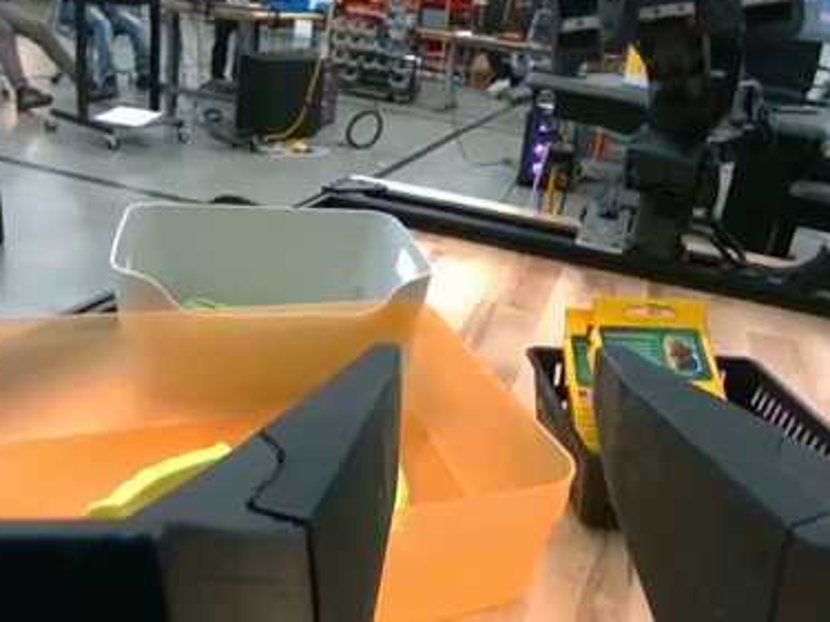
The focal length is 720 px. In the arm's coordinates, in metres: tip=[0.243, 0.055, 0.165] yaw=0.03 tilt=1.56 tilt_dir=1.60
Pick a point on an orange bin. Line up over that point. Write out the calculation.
Orange bin: pixel (162, 375)
Spot straight below the gripper: below the picture
Gap right in the picture ~ -0.142 m
Gap up in the picture ~ 0.247 m
Picture right, in the arm's axes = (cos(yaw), sin(yaw)) = (cos(0.03), sin(0.03)) = (1.000, 0.030)
Picture up, in the arm's axes = (-sin(yaw), cos(yaw)) = (-0.030, 1.000)
Move = gap right * picture right + gap up * picture up = -0.142 * (1.000, 0.030) + 0.247 * (-0.030, 1.000) = (-0.149, 0.243) m
Target = tip + move = (0.243, 0.055) + (-0.149, 0.243) = (0.094, 0.298) m
Length of the move = sqrt((-0.149)**2 + 0.243**2) = 0.285 m
Lined up to begin with (within 0.02 m)? 0.285 >= 0.02, so no
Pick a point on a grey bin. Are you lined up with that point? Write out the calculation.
Grey bin: pixel (262, 253)
Spot straight below the gripper: below the picture
Gap right in the picture ~ -0.116 m
Gap up in the picture ~ 0.371 m
Picture right, in the arm's axes = (cos(yaw), sin(yaw)) = (cos(0.03), sin(0.03)) = (1.000, 0.030)
Picture up, in the arm's axes = (-sin(yaw), cos(yaw)) = (-0.030, 1.000)
Move = gap right * picture right + gap up * picture up = -0.116 * (1.000, 0.030) + 0.371 * (-0.030, 1.000) = (-0.127, 0.368) m
Target = tip + move = (0.243, 0.055) + (-0.127, 0.368) = (0.116, 0.423) m
Length of the move = sqrt((-0.127)**2 + 0.368**2) = 0.389 m
Lined up (within 0.02 m)? 0.389 >= 0.02, so no
